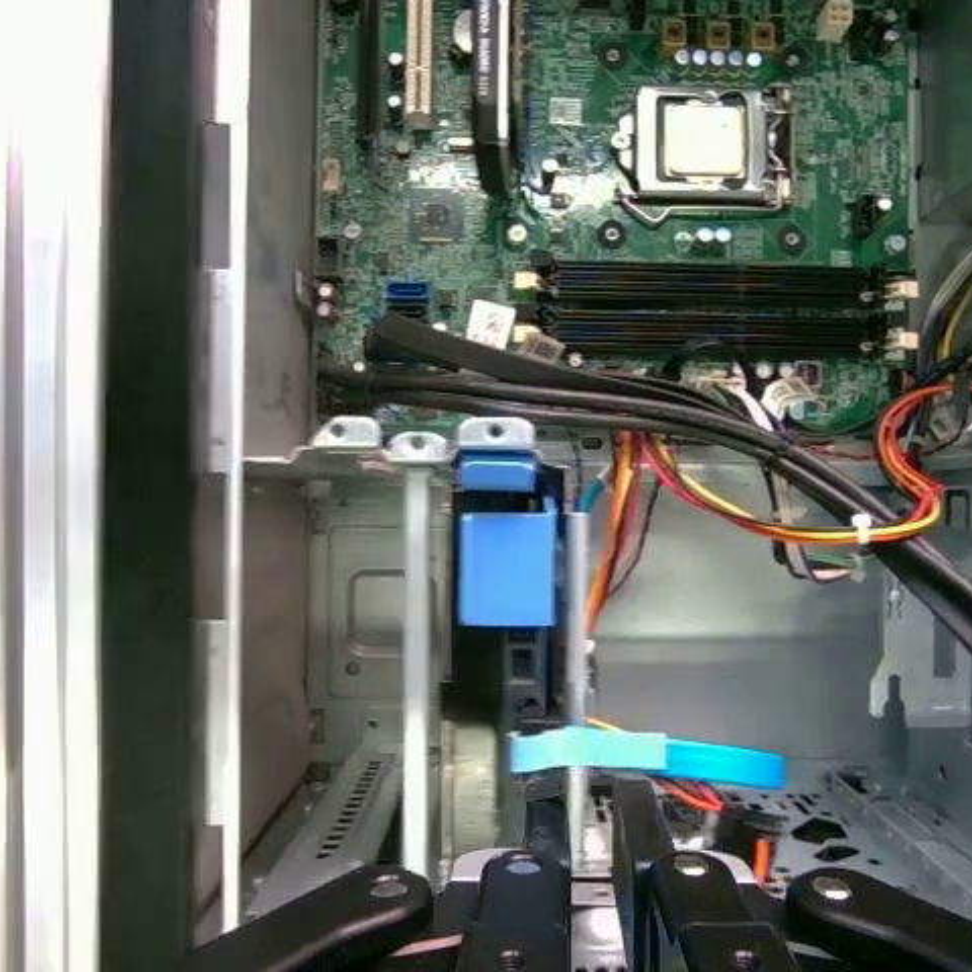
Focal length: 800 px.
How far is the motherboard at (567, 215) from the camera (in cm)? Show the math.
Real span ≈ 24.5 cm
Endpoints: (316, 215), (908, 215)
Apparent span = 908 - 316 = 592 px
Distance = focal length × real span / apparent span = 800 × 24.5 / 592 = 33.1 cm
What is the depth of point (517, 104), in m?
0.27
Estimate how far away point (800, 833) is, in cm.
29.5
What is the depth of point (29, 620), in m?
0.34
